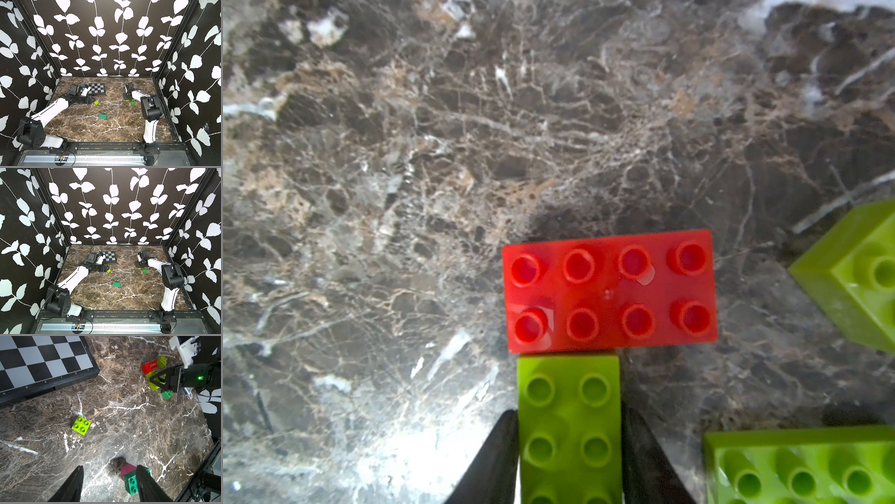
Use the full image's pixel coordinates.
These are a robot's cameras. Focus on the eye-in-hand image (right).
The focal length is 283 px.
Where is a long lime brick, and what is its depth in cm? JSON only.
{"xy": [569, 454], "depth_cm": 8.1}
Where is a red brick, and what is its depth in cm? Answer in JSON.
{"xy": [608, 291], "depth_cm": 8.4}
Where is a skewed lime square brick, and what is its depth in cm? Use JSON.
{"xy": [887, 274], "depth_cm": 8.0}
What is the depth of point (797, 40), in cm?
10.2
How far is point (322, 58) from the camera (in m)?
0.113
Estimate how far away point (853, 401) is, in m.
0.100
